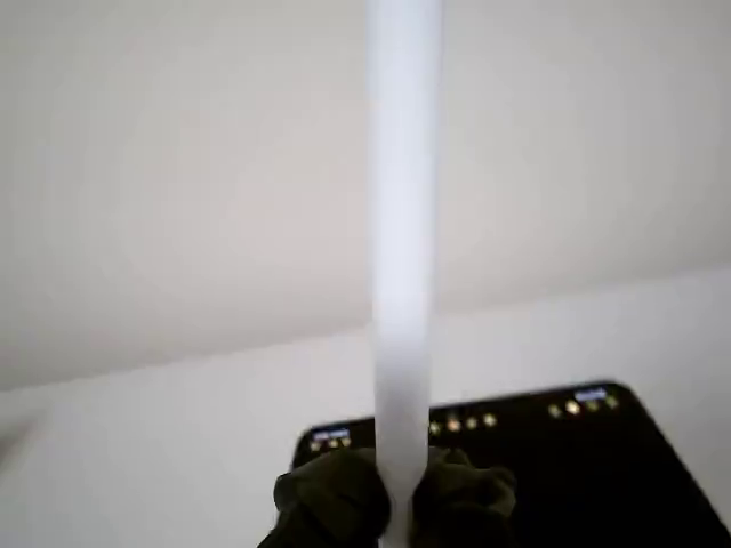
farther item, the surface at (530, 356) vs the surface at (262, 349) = surface at (262, 349)
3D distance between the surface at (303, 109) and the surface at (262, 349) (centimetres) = 23.6
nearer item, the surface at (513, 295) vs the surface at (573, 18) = surface at (573, 18)
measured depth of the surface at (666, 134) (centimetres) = 27.7
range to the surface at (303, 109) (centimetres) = 30.2
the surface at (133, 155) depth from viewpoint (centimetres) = 34.0
